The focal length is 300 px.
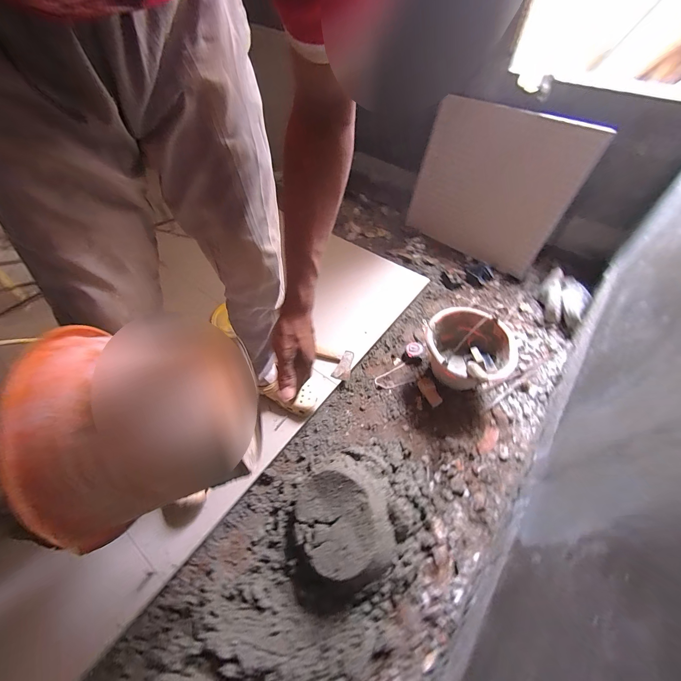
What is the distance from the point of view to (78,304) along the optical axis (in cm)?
43.9

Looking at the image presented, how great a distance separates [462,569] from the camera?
0.67 m

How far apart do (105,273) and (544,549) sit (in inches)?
30.93

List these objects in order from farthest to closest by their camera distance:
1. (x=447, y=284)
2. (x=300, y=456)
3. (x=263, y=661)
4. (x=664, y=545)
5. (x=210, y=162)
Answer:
(x=447, y=284)
(x=300, y=456)
(x=263, y=661)
(x=210, y=162)
(x=664, y=545)

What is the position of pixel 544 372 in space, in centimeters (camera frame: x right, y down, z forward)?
(65.1, 10.1, 95.4)

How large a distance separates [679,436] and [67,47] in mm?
803

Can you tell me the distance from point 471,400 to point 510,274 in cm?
71.4

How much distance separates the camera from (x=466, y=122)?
1401 millimetres

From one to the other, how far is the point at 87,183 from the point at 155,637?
32.89 inches

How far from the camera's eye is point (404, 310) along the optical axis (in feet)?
3.70

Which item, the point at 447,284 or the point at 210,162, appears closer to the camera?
the point at 210,162

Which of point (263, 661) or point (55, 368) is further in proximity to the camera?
point (263, 661)

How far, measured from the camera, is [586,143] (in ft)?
3.44

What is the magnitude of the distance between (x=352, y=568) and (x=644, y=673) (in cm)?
44.3

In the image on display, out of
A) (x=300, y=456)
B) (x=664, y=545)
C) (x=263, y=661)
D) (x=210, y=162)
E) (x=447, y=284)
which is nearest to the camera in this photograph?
(x=664, y=545)

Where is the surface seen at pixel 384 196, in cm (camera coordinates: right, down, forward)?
(22.2, -72.0, 149.7)

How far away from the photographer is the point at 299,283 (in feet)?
1.30

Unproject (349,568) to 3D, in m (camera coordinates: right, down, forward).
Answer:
(0.017, 0.444, 0.582)

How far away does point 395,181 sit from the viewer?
149.4cm

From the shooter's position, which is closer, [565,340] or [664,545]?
[664,545]

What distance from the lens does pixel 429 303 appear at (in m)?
1.16

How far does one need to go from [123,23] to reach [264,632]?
0.95m

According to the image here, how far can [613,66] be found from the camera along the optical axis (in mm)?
1052
